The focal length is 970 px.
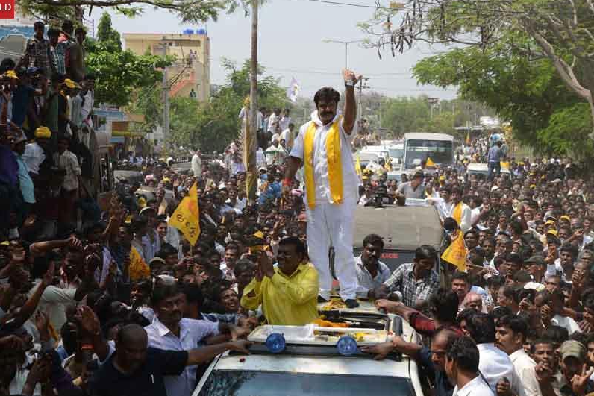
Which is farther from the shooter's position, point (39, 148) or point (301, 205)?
point (301, 205)

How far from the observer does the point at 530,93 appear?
114 ft

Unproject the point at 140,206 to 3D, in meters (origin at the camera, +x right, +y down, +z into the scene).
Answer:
(-2.59, 0.15, 16.07)

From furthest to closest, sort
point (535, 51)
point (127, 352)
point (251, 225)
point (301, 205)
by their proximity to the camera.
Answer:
point (535, 51) → point (301, 205) → point (251, 225) → point (127, 352)

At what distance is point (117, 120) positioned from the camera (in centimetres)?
4171

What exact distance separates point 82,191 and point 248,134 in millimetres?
9890

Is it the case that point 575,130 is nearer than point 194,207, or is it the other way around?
point 194,207

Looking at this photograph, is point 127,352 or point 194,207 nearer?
point 127,352

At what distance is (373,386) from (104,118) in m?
18.3

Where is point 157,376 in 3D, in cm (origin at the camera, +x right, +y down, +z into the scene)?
(-75, 97, 525)

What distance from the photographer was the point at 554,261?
493 inches

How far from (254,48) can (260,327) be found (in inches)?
722

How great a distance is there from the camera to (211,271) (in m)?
10.3

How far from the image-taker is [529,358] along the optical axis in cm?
589

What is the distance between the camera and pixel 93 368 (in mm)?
5991

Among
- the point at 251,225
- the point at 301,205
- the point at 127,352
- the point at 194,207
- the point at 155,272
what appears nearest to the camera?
the point at 127,352

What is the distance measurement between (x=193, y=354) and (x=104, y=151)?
37.8 ft

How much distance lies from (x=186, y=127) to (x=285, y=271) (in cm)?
5858

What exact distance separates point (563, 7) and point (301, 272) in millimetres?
19365

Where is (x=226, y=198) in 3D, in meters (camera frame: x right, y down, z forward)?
(-1.48, 0.00, 20.32)

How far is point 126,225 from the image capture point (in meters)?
11.2

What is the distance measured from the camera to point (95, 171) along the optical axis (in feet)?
44.1

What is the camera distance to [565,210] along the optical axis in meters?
19.5
